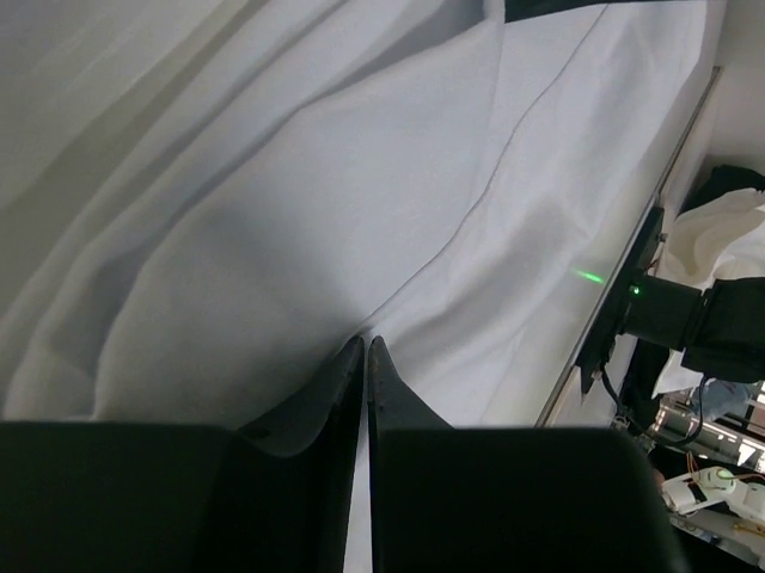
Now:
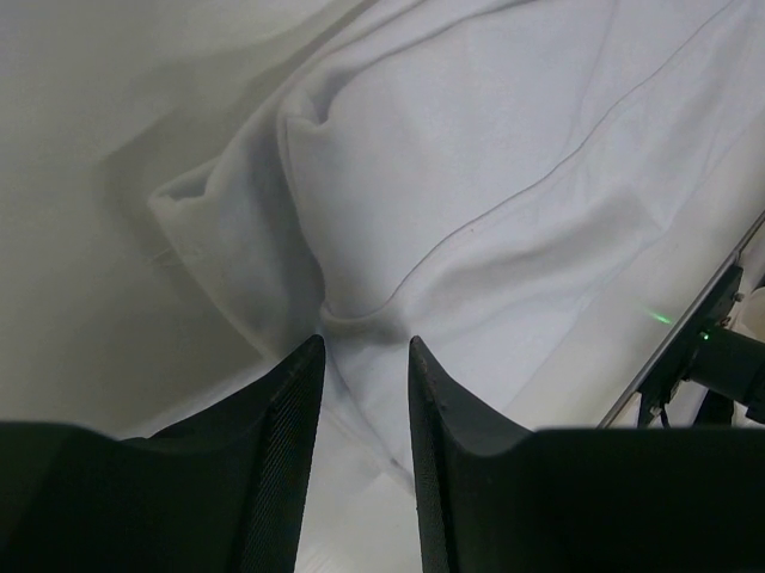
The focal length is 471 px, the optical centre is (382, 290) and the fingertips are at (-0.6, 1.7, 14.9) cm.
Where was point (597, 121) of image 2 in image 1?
[500, 152]
